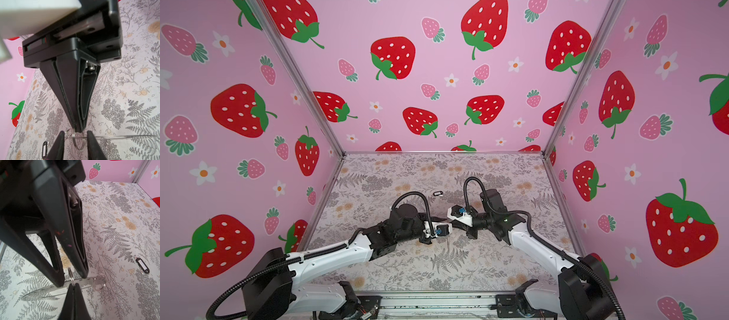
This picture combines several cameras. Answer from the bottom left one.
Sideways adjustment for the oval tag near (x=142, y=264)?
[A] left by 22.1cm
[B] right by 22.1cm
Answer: [B]
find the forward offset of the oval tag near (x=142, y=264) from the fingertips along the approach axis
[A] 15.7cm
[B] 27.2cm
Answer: [A]
